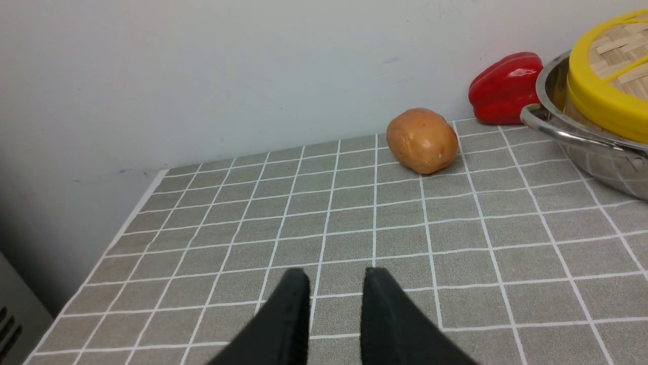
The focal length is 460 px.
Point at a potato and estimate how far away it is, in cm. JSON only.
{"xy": [422, 139], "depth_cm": 45.7}
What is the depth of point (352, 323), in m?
0.339
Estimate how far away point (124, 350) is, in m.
0.364
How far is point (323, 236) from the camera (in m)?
0.433
